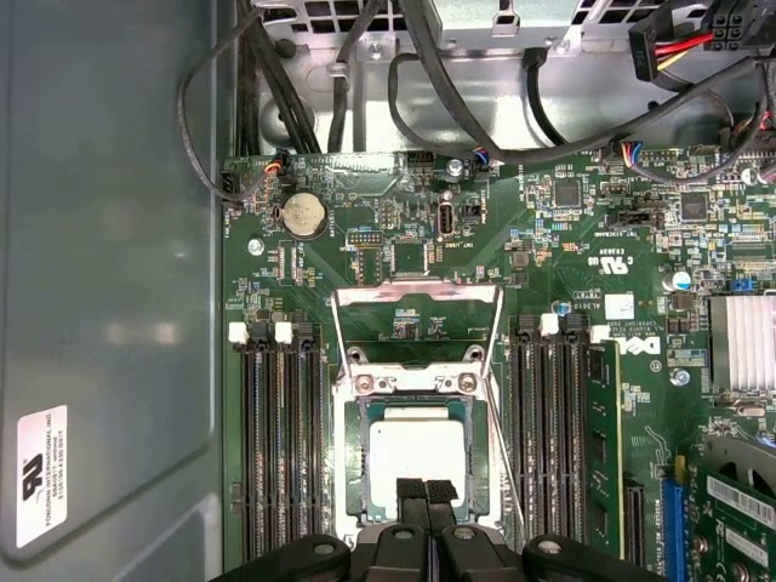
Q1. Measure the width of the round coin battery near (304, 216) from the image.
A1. Roughly 2.3 centimetres.

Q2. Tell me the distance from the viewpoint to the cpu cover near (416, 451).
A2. Roughly 21.2 centimetres.

